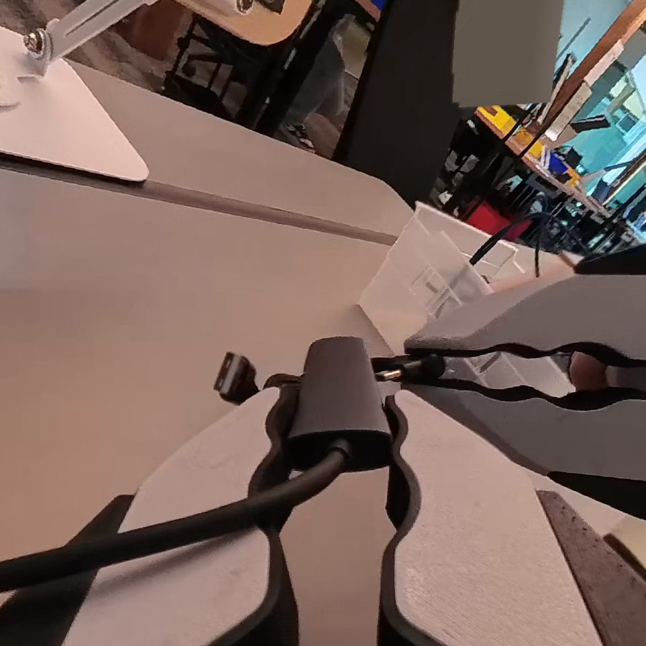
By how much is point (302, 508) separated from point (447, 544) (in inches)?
8.29

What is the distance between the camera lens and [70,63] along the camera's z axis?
1.675ft

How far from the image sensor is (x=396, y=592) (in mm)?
68

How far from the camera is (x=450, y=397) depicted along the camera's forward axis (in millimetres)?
170

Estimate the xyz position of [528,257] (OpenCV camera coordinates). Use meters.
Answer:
(0.233, -0.061, 0.625)

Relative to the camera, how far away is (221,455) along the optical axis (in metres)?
0.100

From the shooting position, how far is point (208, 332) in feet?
1.126

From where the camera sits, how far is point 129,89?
557 mm

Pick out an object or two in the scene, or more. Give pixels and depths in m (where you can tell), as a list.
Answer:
- black USB-C plug (414,369): 0.170 m
- dark grey hub (331,382): 0.126 m
- clear plastic box (432,277)

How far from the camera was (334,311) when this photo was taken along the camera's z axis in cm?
47.4

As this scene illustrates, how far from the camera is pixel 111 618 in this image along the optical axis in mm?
66

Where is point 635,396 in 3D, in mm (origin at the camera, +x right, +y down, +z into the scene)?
(100, 26, 167)
